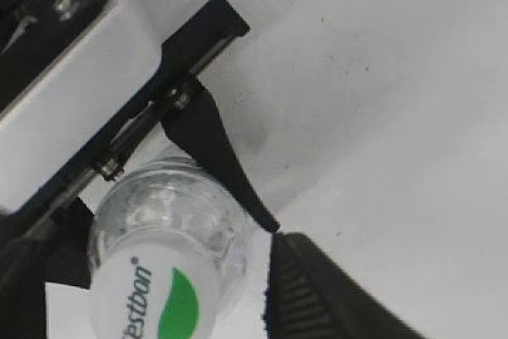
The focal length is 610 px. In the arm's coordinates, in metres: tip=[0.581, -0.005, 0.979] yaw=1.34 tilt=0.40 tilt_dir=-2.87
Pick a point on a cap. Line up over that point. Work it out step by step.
Cap: pixel (152, 310)
Spot straight below the gripper: (189, 233)
Offset right in the image ≈ -0.009 m
Offset up in the image ≈ -0.019 m
Image right, in the arm's axes = (cos(yaw), sin(yaw)) = (cos(1.34), sin(1.34)) = (0.229, 0.973)
Image up, in the arm's axes = (-sin(yaw), cos(yaw)) = (-0.973, 0.229)
Move = offset right * image right + offset up * image up = -0.009 * (0.229, 0.973) + (-0.019) * (-0.973, 0.229) = (0.016, -0.013) m
New position = tip + move = (0.581, -0.005) + (0.016, -0.013) = (0.597, -0.018) m
Length of the move = sqrt(0.016^2 + (-0.013)^2) = 0.021 m
Lined up to begin with (within 0.02 m)? 0.021 >= 0.02, so no
